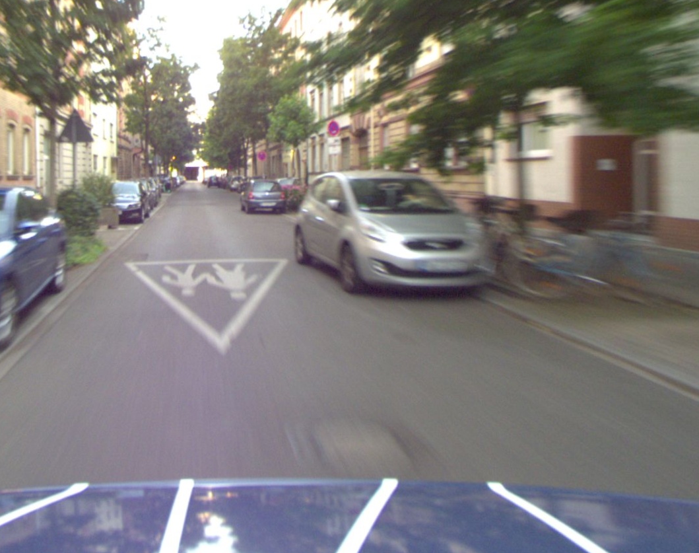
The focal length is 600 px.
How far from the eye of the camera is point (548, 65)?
7.15 meters

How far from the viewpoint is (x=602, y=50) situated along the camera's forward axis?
5.90 meters

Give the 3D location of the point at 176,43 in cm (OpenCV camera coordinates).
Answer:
(-1072, -1428, 3455)

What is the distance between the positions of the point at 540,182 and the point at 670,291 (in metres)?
8.64

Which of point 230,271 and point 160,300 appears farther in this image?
point 230,271

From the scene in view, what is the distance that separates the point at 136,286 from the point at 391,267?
391 cm

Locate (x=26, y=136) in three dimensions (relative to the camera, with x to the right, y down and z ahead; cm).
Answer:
(-1281, -535, 2113)

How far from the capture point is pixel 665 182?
40.8ft

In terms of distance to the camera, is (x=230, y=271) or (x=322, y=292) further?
(x=230, y=271)

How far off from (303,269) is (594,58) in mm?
5425

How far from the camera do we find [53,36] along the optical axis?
9.90 meters

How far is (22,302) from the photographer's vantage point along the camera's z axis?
5453 mm

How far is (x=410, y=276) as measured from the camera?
7.51m

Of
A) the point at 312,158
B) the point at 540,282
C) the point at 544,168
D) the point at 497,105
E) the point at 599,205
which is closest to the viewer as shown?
the point at 540,282

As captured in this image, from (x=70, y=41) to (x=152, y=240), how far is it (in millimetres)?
5621

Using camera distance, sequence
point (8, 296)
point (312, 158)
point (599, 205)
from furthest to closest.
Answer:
point (312, 158) > point (599, 205) > point (8, 296)

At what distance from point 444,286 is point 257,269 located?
3.74m

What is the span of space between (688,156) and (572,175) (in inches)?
127

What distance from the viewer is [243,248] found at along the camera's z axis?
520 inches

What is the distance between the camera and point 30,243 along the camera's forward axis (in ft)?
18.3

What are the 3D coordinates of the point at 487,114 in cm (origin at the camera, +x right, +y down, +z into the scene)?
(199, -255, 1000)

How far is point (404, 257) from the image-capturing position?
7.61m

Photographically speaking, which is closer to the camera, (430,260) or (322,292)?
(430,260)
